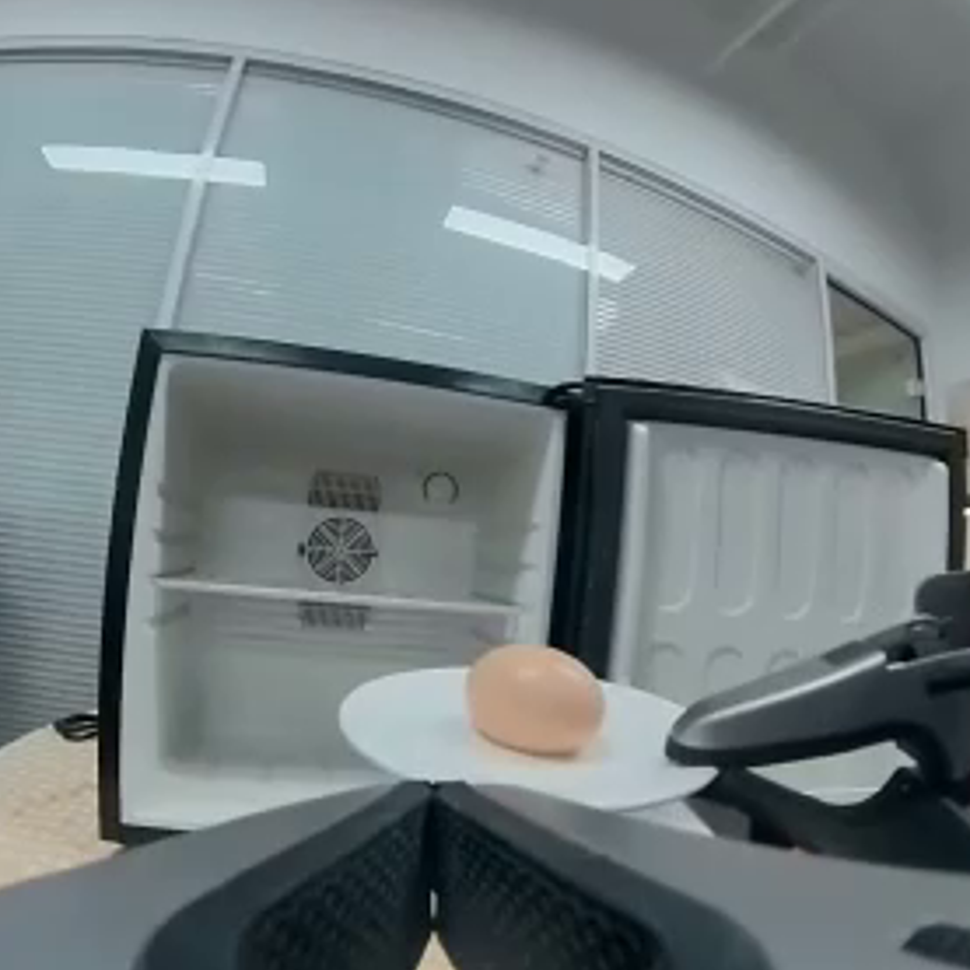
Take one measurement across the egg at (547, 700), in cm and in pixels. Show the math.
Physical span ≈ 5.0 cm
Edge pixels: (467, 700), (604, 700)
Apparent span = 604 − 467 = 137 px
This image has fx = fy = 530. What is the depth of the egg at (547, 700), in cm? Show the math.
Distance = focal length × physical span ÷ apparent span = 530 × 5.0 ÷ 137 = 19.3 cm
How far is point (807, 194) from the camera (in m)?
1.738
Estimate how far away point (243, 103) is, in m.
1.199
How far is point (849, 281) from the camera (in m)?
1.785
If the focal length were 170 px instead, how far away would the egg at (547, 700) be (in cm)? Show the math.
Distance = focal length × physical span ÷ apparent span = 170 × 5.0 ÷ 137 = 6.2 cm
